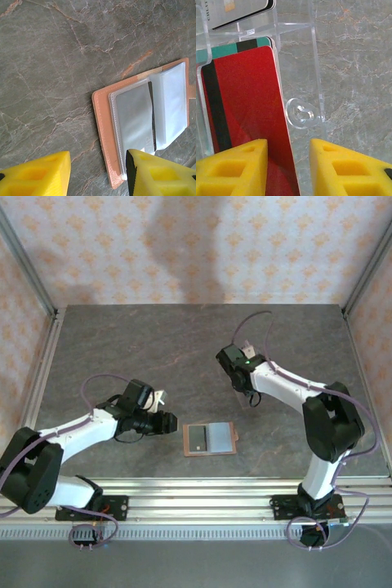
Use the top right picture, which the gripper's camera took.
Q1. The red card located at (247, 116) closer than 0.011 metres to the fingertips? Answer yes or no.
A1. no

